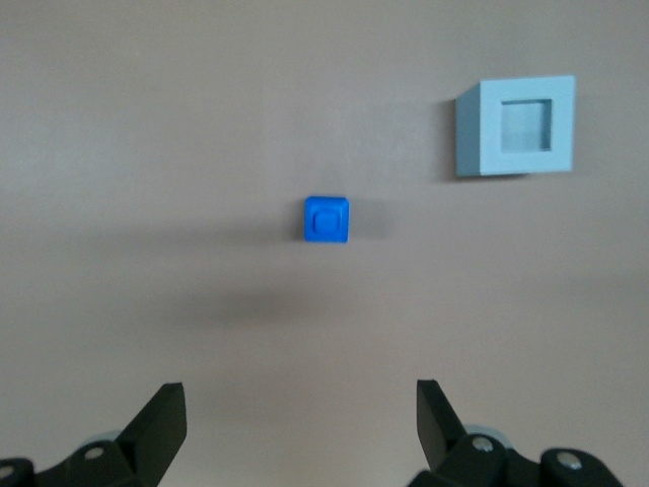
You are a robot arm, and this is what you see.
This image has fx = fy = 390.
I'd like the distance from the camera to the spot at x=43, y=296. (Unit: cm) Number only.
Answer: 49.0
I'd like the distance from the camera to the spot at x=283, y=306. (Unit: cm) Number only.
Answer: 48.7
I'd like the distance from the camera to the spot at x=377, y=272. (Unit: cm) Number only.
Answer: 47.9
